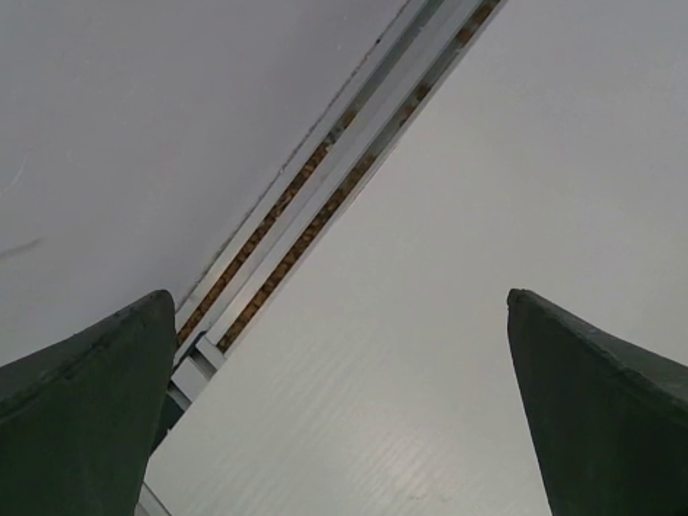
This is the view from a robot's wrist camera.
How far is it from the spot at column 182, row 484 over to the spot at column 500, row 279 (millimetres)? around 231 mm
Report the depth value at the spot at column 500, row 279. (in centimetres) around 29.1 cm
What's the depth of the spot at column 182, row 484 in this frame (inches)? around 14.0 in
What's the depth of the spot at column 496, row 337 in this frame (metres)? around 0.291 m
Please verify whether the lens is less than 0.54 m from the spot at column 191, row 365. yes
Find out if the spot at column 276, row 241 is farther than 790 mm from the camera no
